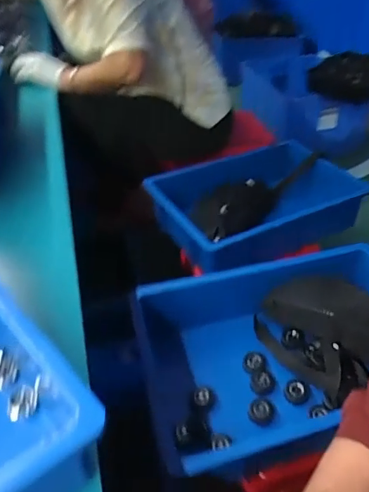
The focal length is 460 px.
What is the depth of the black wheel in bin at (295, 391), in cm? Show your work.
Edges: (297, 379), (297, 405)
True span ≈ 4.0 cm
Span in pixels = 405 − 379 = 26 px
Depth = focal length × true span / span in pixels = 460 × 4.0 / 26 = 70.8 cm
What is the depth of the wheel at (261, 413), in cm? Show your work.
Edges: (262, 398), (262, 425)
True span ≈ 4.2 cm
Span in pixels = 425 − 398 = 27 px
Depth = focal length × true span / span in pixels = 460 × 4.2 / 27 = 71.6 cm
